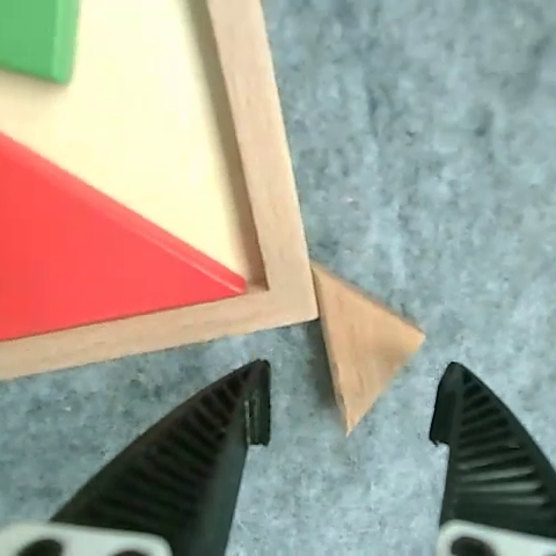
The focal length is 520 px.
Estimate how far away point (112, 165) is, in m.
0.112
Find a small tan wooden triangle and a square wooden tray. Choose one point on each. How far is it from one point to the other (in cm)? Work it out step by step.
Small tan wooden triangle: pixel (367, 336), depth ≈ 12.8 cm
Square wooden tray: pixel (266, 221), depth ≈ 11.5 cm
Difference across the image ≈ 3.6 cm
Depth difference = 12.8 − 11.5 = 1.3 cm
Distance = √(difference across the image² + depth difference²) = √(3.6² + 1.3²) = 3.8 cm
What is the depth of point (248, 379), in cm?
11.4
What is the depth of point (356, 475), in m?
0.150
